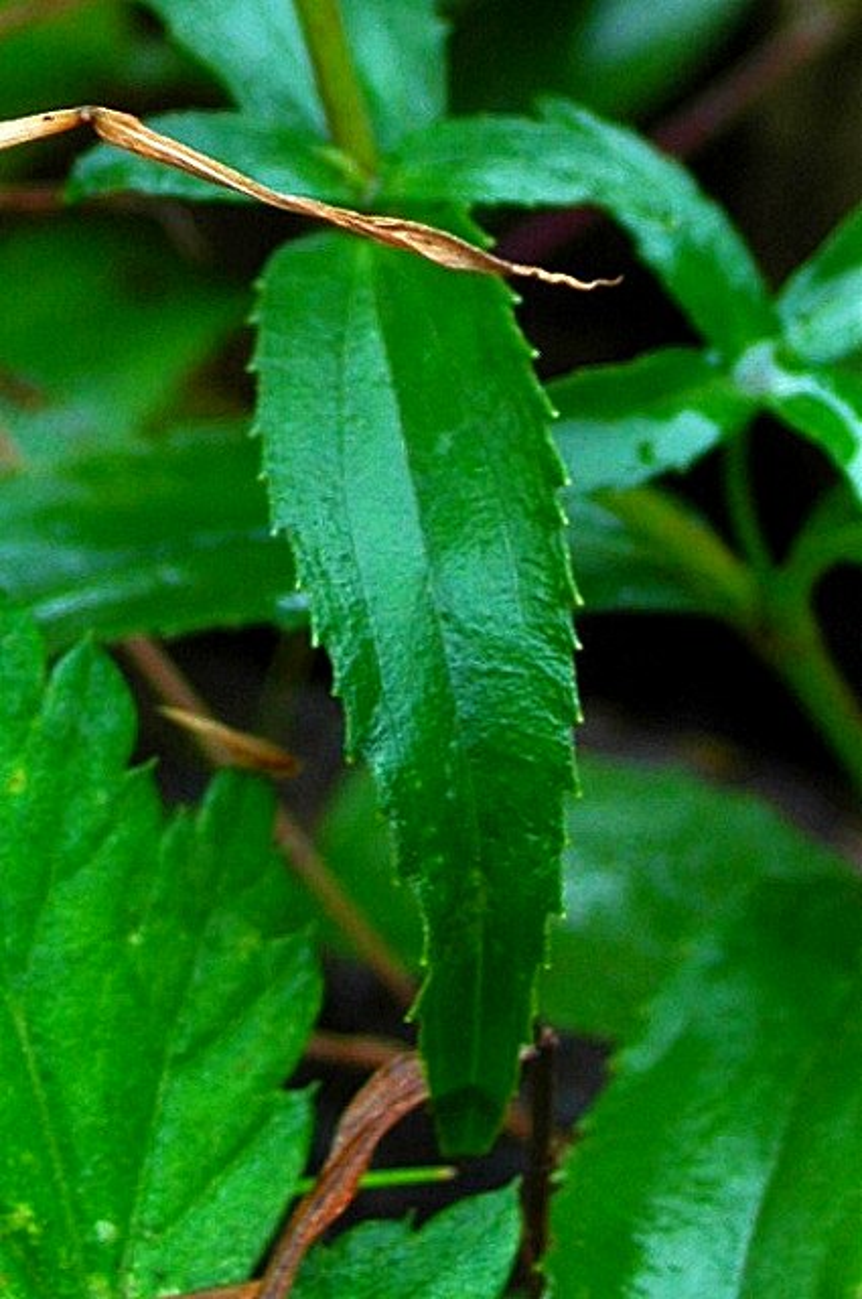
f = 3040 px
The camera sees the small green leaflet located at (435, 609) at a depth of 191 mm.
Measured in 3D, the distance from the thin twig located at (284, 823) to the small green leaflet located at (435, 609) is 62 mm.
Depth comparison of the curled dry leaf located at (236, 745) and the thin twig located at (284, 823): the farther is the thin twig.
